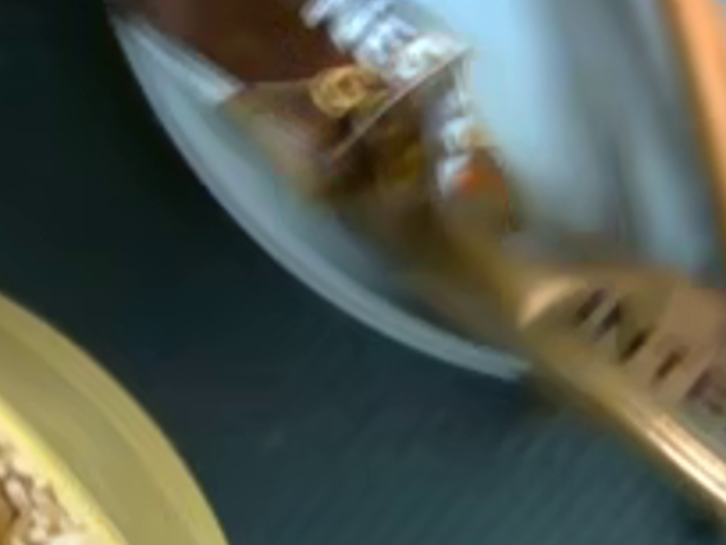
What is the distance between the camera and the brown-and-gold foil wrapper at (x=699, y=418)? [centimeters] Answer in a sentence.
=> It's about 17.9 centimeters away.
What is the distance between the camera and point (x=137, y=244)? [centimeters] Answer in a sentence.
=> It's about 22.3 centimeters away.
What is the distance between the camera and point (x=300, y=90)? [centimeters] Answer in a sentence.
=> It's about 20.2 centimeters away.
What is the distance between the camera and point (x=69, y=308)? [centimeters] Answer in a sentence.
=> It's about 22.0 centimeters away.
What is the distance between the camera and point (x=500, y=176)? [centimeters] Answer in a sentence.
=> It's about 20.6 centimeters away.
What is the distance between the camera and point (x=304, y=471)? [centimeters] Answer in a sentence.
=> It's about 22.4 centimeters away.
